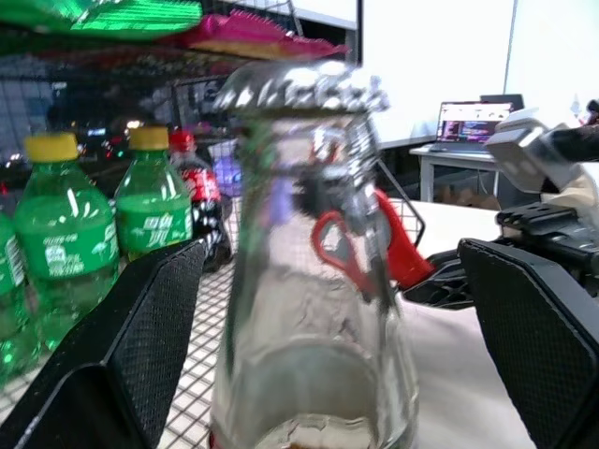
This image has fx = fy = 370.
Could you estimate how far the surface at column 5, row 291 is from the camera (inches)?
9.0 inches

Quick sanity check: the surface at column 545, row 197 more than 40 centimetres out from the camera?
nope

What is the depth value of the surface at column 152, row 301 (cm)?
6.8 centimetres

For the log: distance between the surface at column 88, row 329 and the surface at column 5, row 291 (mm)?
226 millimetres

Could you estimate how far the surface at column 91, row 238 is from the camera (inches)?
10.1 inches

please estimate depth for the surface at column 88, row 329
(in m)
0.061 metres

